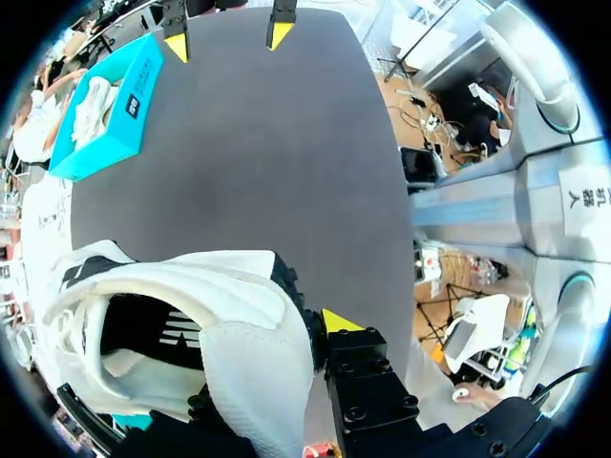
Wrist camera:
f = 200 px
What's the range from the camera to the surface at (252, 83)?
38.6 centimeters
How far is the surface at (243, 260) from me, looking through this camera?
11.1 centimeters
Is the surface at (305, 139) less than 24 centimeters out from the lens? Return a boolean.
False
How far back from the lens is the surface at (251, 202)?
38.9 centimeters
Tell me how far into the scene the surface at (369, 135) sits, measured from the camera.
43.4 centimeters
Work out how far the surface at (410, 219) is from the camera's viewpoint.
45.2 centimeters
what is distance of the surface at (282, 139) to the camera
39.9 centimeters
Kindly provide the distance between the surface at (410, 219) and the surface at (305, 139).
31.5 centimeters
